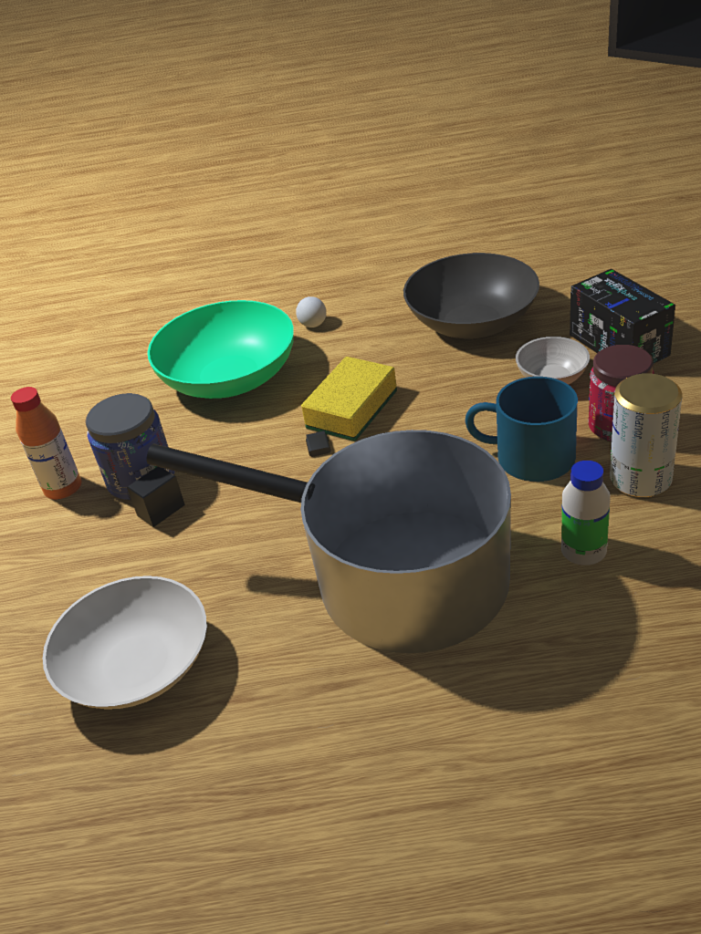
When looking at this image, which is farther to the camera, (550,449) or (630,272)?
(630,272)

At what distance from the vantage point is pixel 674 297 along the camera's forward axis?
134.5 centimetres

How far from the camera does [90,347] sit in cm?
143.5

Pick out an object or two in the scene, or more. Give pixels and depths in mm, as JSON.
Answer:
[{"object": "sponge", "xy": [350, 398], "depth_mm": 1200}, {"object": "mug", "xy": [532, 441], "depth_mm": 1065}]

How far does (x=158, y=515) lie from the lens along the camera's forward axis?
1.120 meters

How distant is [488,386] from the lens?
4.087 ft

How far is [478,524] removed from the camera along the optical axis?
1.049 meters

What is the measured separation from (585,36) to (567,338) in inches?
48.01

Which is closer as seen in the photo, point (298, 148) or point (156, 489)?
point (156, 489)

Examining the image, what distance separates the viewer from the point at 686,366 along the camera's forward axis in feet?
4.024

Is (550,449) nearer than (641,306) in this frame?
Yes

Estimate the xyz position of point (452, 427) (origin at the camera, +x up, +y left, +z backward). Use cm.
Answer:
(4.8, -12.3, -119.3)

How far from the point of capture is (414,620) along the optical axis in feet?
2.983

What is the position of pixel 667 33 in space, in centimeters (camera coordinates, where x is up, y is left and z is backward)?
(90.5, -66.1, -206.0)

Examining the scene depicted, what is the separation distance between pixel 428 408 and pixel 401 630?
384 millimetres

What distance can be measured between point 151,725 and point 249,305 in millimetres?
650

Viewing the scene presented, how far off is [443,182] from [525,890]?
1245 mm

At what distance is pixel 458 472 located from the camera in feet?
3.360
